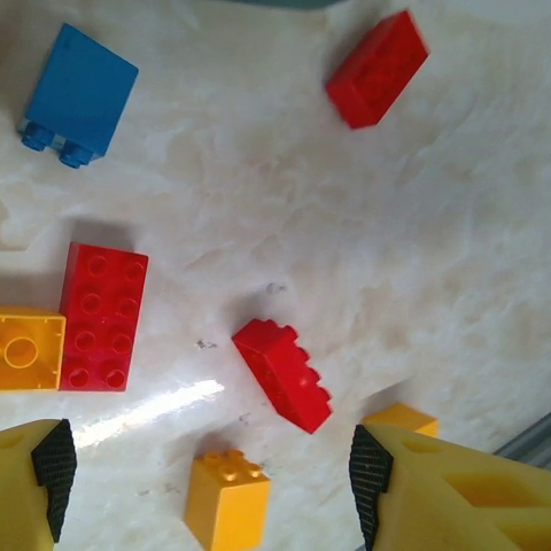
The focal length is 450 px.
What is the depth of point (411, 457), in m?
0.074
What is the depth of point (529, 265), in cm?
40.0
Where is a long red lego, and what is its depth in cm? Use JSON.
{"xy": [106, 278], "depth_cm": 19.5}
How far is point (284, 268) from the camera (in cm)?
26.6
